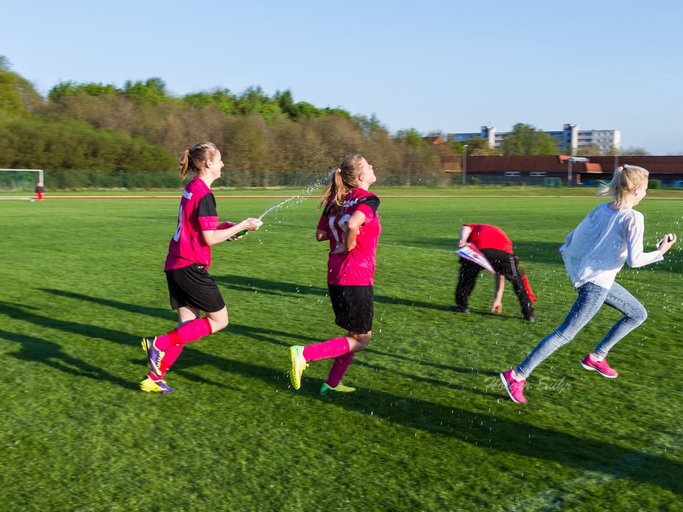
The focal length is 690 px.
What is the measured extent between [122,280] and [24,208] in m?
22.0

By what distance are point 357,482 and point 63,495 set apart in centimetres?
142

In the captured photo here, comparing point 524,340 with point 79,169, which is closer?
point 524,340

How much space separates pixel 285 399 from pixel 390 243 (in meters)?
10.5

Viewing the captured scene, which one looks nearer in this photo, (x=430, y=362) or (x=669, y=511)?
(x=669, y=511)

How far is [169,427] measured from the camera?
4.16m

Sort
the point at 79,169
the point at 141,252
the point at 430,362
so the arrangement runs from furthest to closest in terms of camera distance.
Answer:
1. the point at 79,169
2. the point at 141,252
3. the point at 430,362

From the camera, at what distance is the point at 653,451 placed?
3880 millimetres

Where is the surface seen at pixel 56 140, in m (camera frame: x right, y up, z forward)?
(-24.31, 9.85, 58.42)

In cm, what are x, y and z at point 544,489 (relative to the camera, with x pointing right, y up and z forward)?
(101, -116, 341)

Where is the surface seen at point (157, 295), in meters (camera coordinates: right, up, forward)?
(-2.29, -0.50, 8.53)

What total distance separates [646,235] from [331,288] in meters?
15.9

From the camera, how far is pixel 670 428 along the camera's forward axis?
4.24m

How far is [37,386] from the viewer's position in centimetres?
493

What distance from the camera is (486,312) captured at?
7842 millimetres

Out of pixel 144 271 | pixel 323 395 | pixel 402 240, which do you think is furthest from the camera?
pixel 402 240

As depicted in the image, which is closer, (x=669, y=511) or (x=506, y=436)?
(x=669, y=511)

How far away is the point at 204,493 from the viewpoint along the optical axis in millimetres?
3321

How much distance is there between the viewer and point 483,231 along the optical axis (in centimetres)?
738

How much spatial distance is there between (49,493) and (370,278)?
2233 mm

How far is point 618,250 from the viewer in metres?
4.56

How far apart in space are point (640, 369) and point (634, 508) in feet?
8.33

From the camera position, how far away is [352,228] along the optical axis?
4.22 m
